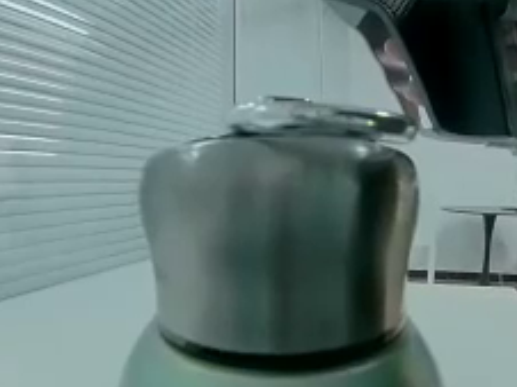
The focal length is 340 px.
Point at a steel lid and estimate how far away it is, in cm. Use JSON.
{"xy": [282, 241], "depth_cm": 8.4}
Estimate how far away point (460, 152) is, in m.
2.829
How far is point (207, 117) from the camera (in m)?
0.858
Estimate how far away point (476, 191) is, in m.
2.854
